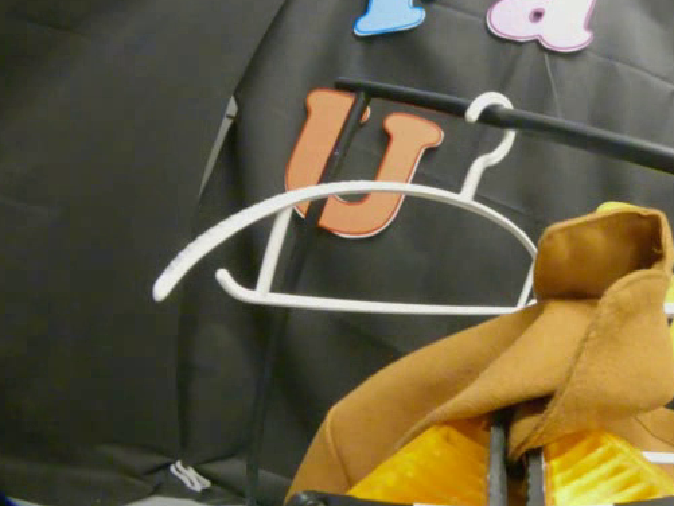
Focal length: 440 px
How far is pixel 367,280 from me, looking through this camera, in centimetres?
76.6 cm
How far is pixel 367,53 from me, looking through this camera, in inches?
29.7 in
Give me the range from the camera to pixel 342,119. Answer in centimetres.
75.5 cm
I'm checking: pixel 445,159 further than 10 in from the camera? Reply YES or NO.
YES
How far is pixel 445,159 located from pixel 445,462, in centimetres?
65.9 cm
